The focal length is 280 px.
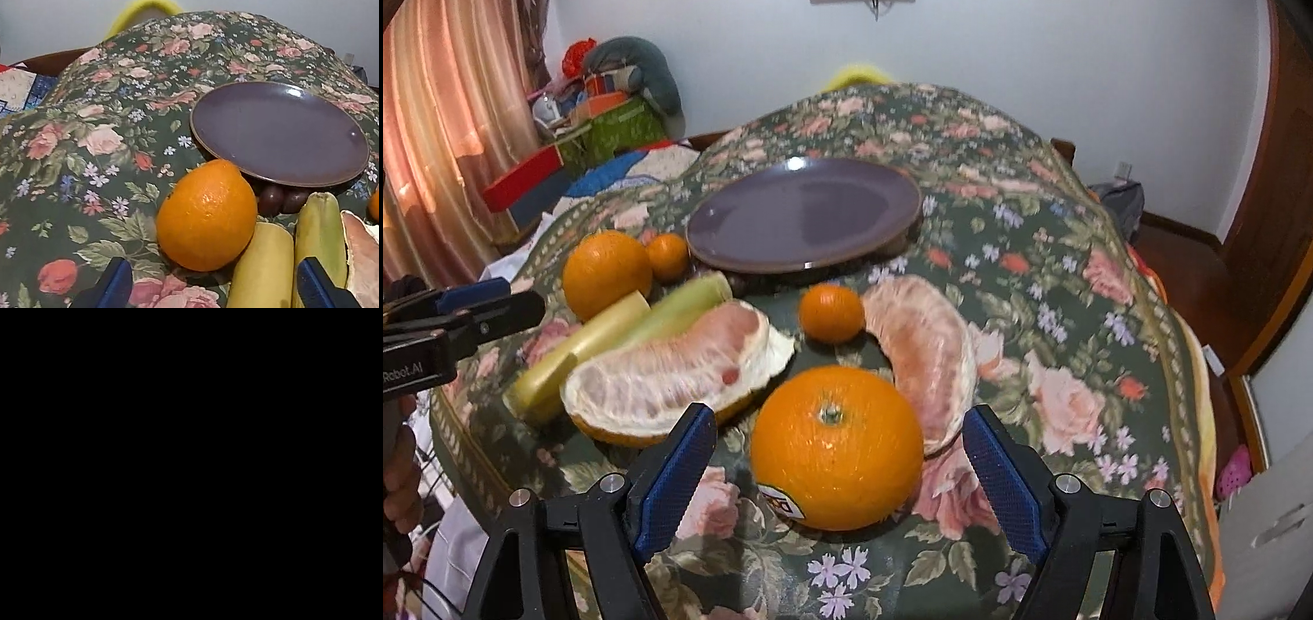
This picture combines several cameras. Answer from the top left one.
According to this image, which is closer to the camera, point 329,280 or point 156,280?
point 329,280

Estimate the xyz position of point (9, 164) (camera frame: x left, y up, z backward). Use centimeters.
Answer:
(20.3, -0.5, -27.4)

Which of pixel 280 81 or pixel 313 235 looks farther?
pixel 280 81

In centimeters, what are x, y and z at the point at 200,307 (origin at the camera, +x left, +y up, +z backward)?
(-0.5, -8.7, -14.6)

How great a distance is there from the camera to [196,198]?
152mm

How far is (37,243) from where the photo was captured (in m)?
0.173

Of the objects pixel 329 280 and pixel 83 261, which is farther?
pixel 83 261

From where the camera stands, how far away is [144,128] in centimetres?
29.3

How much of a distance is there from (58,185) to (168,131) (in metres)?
0.124

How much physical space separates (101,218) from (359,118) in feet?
1.103

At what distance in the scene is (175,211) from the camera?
0.504 ft

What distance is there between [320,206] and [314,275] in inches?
3.98

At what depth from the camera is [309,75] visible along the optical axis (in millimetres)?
466

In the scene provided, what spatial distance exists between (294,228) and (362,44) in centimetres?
189.2

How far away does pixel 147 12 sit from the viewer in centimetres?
132.5

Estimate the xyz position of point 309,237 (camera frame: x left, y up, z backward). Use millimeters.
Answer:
(-75, -51, -160)

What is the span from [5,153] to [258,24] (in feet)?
2.060

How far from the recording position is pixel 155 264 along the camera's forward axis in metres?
0.168

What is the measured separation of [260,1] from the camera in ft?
4.463

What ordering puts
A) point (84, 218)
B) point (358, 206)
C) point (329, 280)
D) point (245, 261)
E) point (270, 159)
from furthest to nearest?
1. point (270, 159)
2. point (358, 206)
3. point (84, 218)
4. point (245, 261)
5. point (329, 280)

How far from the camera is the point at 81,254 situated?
16.6 cm

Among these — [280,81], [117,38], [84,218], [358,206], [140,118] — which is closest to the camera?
[84,218]

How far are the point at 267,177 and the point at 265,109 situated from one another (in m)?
0.133
